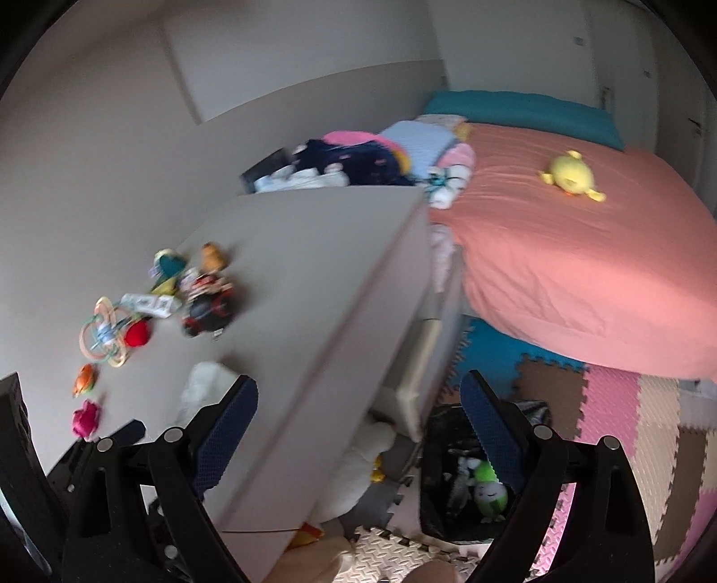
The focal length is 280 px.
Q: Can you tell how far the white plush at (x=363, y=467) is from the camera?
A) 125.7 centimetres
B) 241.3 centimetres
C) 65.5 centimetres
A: C
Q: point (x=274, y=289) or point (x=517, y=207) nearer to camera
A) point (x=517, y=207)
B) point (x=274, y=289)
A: B
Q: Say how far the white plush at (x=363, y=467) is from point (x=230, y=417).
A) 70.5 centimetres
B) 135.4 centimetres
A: A
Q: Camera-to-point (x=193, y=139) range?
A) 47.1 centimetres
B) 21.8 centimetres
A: A
